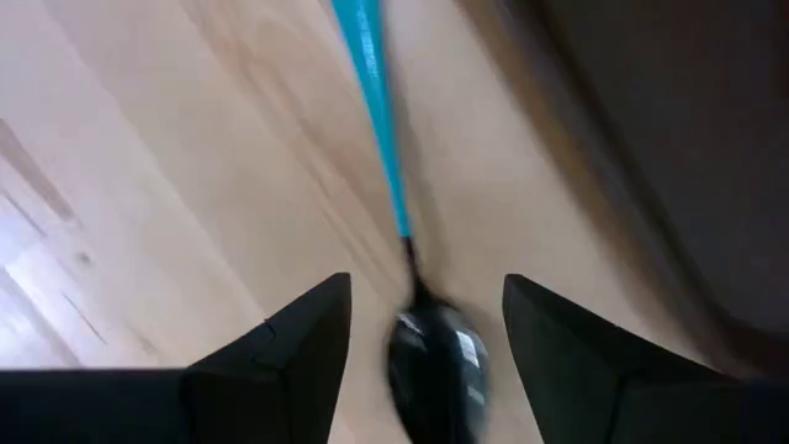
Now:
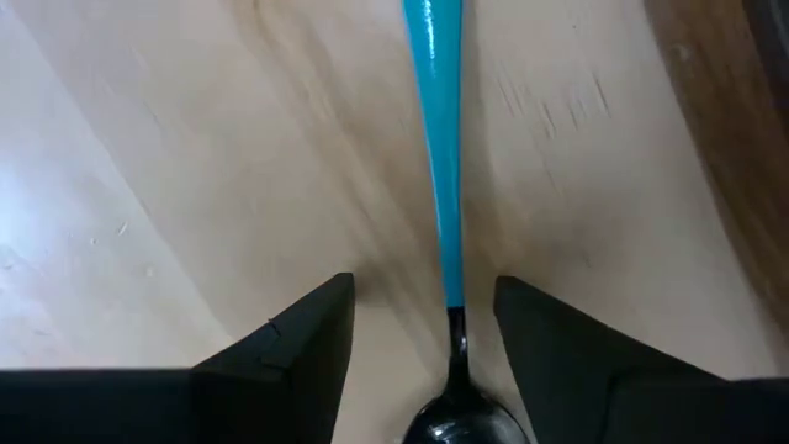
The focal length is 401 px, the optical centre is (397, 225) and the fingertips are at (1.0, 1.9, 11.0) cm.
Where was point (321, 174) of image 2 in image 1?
[294, 166]
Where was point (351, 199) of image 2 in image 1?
[317, 181]
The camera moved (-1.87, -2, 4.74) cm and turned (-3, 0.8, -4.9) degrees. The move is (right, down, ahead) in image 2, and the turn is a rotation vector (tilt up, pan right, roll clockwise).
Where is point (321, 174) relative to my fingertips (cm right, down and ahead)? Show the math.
In image 1: (294, 166)
Lens distortion: small
With the camera's turn undone = (294, 166) rotated by (3, -0.8, 4.9) degrees = (293, 135)
Disparity in y = 135 − 174 = -39 px
Pixels from centre = 135 − 225 = -90 px
Depth = (focal length × move down − pixels from centre × move ahead) ÷ disparity = (401 × (-2) − (-90) × 4.74) ÷ (-39) = (-802 − (-426.6)) ÷ (-39) = -375.4 ÷ (-39) = 9.6 cm
Right of the camera = (x − centre x) × depth ÷ focal length = (321 − 397) × 9.6 ÷ 401 = -1.8 cm
Down from the camera = (y − centre y) × depth ÷ focal length = (174 − 225) × 9.6 ÷ 401 = -1.2 cm
Offset = (right, down, depth) − fingertips = (-1.8, -1.2, 9.6) − (1.0, 1.9, 11.0) = (-2.8, -3.1, -1.4) cm
Between the fingers? no
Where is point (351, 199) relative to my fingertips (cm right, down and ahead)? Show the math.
In image 1: (317, 181)
Lens distortion: small
With the camera's turn undone = (317, 181) rotated by (3, -0.8, 4.9) degrees = (316, 152)
Disparity in y = 152 − 199 = -47 px
Pixels from centre = 152 − 225 = -73 px
Depth = (focal length × move down − pixels from centre × move ahead) ÷ disparity = (401 × (-2) − (-73) × 4.74) ÷ (-47) = (-802 − (-346.02)) ÷ (-47) = -455.98 ÷ (-47) = 9.7 cm
Right of the camera = (x − centre x) × depth ÷ focal length = (351 − 397) × 9.7 ÷ 401 = -1.1 cm
Down from the camera = (y − centre y) × depth ÷ focal length = (199 − 225) × 9.7 ÷ 401 = -0.6 cm
Offset = (right, down, depth) − fingertips = (-1.1, -0.6, 9.7) − (1.0, 1.9, 11.0) = (-2.1, -2.5, -1.3) cm
Between the fingers? no
